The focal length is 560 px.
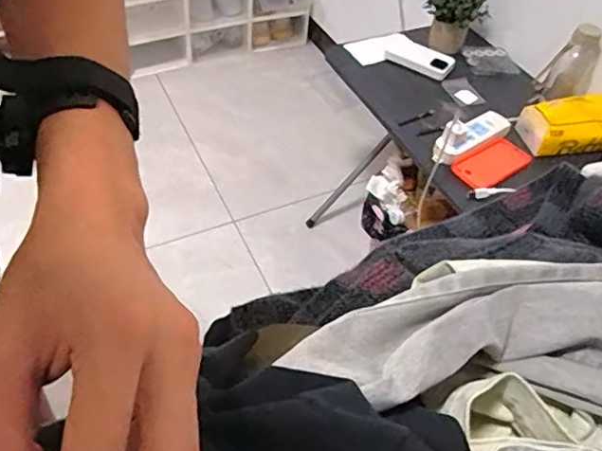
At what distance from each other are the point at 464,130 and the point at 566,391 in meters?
0.633

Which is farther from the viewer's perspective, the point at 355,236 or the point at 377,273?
the point at 355,236

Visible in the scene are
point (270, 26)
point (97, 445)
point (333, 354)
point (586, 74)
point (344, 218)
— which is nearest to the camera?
point (97, 445)

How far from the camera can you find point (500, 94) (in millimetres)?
1145

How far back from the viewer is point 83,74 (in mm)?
288

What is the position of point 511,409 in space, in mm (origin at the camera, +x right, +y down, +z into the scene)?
(173, 151, 479)

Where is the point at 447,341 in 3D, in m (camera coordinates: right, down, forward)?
(0.114, 0.090, 0.449)

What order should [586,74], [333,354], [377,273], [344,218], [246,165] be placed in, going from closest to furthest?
1. [333,354]
2. [377,273]
3. [586,74]
4. [344,218]
5. [246,165]

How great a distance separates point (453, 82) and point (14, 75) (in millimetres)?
1066

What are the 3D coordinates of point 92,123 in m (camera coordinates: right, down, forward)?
(-0.107, -0.052, 0.282)

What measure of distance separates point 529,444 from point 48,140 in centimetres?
37.7

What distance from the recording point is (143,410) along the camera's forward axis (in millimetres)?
198

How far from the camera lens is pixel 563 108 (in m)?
0.997

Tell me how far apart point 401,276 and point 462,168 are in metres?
0.436

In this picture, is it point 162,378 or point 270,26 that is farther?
point 270,26

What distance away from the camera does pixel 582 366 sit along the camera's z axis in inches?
18.66

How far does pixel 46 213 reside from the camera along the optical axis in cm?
24.6

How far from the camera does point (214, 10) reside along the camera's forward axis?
1938 millimetres

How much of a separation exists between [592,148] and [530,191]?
0.966ft

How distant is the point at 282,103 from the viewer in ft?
6.412

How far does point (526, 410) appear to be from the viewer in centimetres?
45.9

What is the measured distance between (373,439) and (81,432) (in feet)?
0.719
